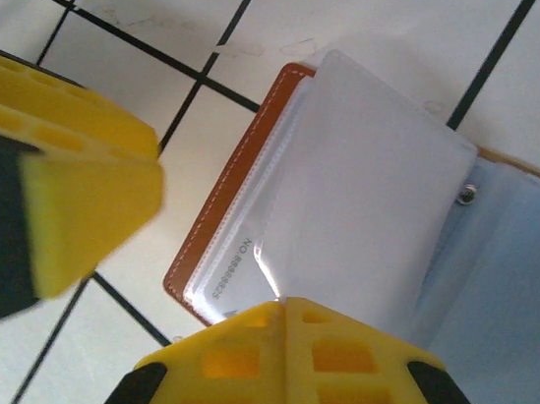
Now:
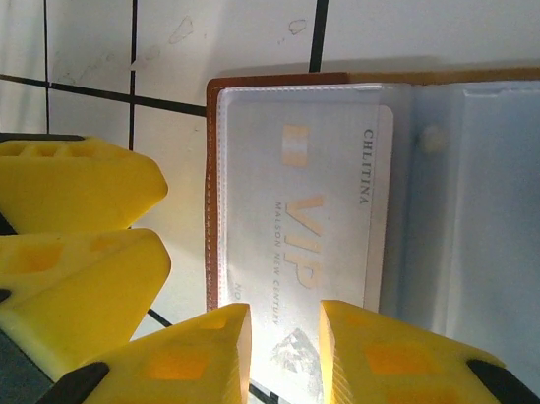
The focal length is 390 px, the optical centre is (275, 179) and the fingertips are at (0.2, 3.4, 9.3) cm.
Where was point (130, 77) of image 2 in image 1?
[209, 57]
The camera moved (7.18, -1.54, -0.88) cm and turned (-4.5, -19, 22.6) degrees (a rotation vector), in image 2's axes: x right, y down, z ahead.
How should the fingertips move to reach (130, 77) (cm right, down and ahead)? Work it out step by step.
Match in image 1: (209, 57)
Lens distortion: small
Corrected for the turn = (209, 57) rotated by (4.5, 19, -22.6) degrees = (288, 36)
Disparity in x = 288 − 130 = 158 px
Pixels from centre = 288 − 275 = 13 px
Depth = (focal length × move right − pixels from centre × move ahead) / disparity = (390 × 7.18 − 13 × (-0.88)) / 158 = (2800.2 − (-11.44)) / 158 = 2811.64 / 158 = 17.8 cm
Right of the camera = (x − centre x) × depth / focal length = (130 − 275) × 17.8 / 390 = -6.6 cm
Down from the camera = (y − centre y) × depth / focal length = (77 − 179) × 17.8 / 390 = -4.7 cm
Offset = (right, down, depth) − fingertips = (-6.6, -4.7, 17.8) − (0.2, 3.4, 9.3) = (-6.8, -8.1, 8.5) cm
Between the fingers? no
